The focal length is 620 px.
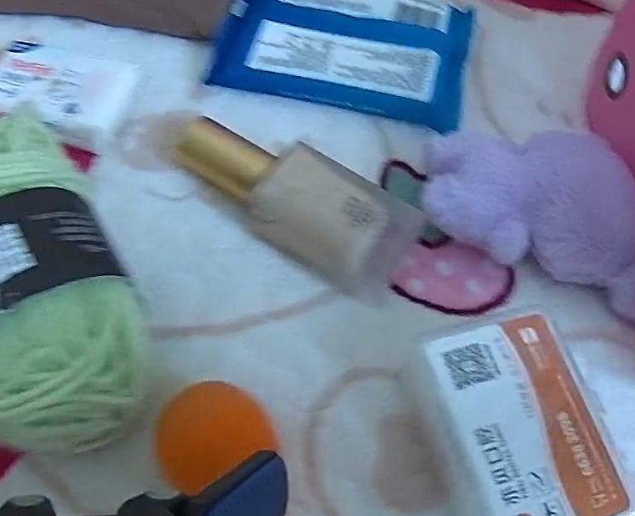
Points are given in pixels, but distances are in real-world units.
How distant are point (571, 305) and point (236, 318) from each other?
0.142 metres

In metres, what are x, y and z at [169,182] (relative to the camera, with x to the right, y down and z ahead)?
(-0.067, -0.034, 0.274)

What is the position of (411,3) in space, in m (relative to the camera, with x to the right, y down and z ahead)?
(0.043, -0.132, 0.302)

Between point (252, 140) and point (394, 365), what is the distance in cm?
12.5

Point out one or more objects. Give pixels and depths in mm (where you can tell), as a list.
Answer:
- clear-wrapped white-and-orange mask pack (525, 440)
- black band (27, 290)
- orange makeup sponge (209, 435): 189 mm
- gold cap (227, 158): 261 mm
- lilac plush toy (553, 206): 241 mm
- blue wet-wipe packet (343, 48): 297 mm

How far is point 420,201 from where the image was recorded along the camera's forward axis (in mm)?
252

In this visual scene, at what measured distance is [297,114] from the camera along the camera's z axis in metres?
0.299

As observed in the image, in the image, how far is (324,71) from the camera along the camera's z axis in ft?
0.956

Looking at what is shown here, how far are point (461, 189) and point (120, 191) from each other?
148mm

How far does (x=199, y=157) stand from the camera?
26.5 centimetres

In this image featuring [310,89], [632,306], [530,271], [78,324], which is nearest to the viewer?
[78,324]

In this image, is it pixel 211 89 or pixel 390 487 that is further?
pixel 211 89

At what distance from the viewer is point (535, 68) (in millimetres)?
331

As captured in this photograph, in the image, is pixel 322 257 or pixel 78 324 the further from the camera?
pixel 322 257

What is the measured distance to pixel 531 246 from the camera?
24.9 cm

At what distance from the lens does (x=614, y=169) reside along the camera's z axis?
0.254 meters

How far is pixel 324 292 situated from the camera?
0.828ft

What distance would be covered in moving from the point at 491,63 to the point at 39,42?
251 mm
